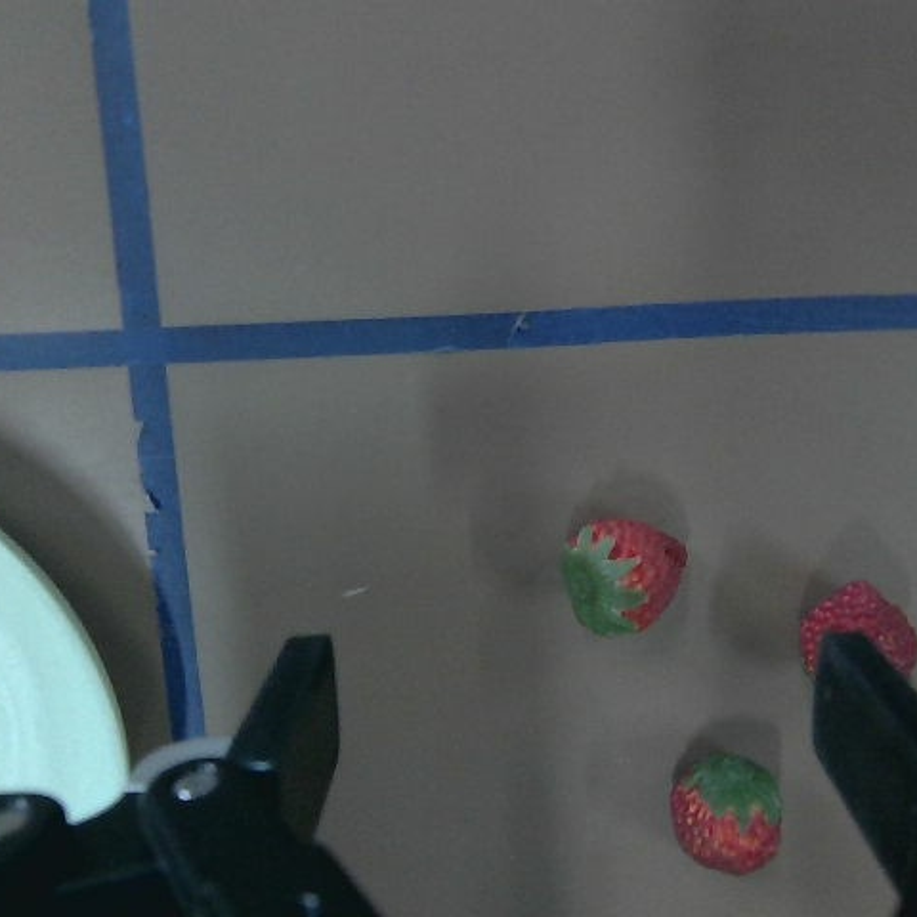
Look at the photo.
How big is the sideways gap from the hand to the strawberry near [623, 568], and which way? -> right by 0.016m
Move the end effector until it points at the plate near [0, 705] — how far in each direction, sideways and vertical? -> left by 0.155m; down by 0.049m
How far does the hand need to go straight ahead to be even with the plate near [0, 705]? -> 0.077m
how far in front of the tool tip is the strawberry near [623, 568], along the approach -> 0.073m
